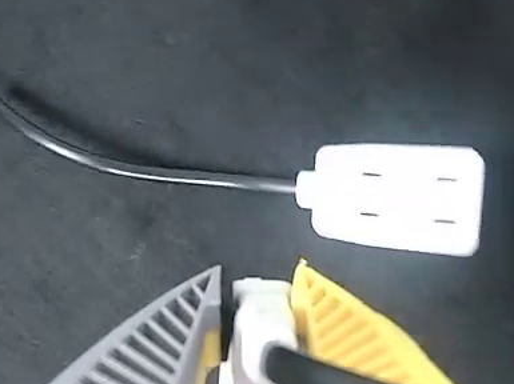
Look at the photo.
What width must the gripper clear to close on the white plug near (394, 196), in cm?
roughly 3.1 cm
what is distance of the white plug near (394, 196) to the camera
(in cm)
roughly 17.7 cm
What's the overall length of the white plug near (394, 196), in cm?
roughly 5.7 cm
